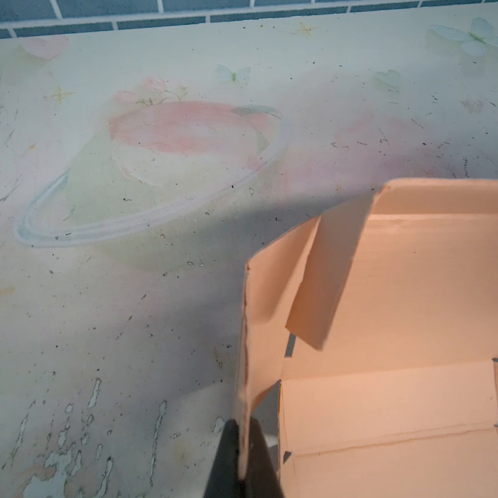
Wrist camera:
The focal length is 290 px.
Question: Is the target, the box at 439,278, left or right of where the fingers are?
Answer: right

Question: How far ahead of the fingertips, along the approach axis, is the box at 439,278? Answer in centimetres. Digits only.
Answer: 5.3

